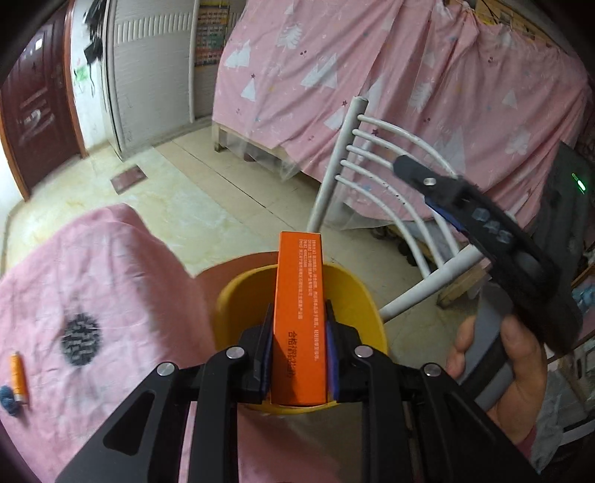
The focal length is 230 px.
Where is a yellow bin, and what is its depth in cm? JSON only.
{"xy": [346, 294], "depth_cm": 36.5}
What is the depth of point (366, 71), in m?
0.766
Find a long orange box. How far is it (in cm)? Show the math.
Location: (300, 316)
Edge pixels: (274, 318), (325, 320)
Size in pixels = √((325 - 274)² + (320 - 318)²) = 51 px
True size ≈ 2.3 cm
Depth = focal length × true size / size in pixels = 230 × 2.3 / 51 = 10.4 cm
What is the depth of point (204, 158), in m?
1.522
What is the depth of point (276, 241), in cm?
118.0
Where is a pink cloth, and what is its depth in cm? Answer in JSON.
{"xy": [104, 297], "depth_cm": 14.3}
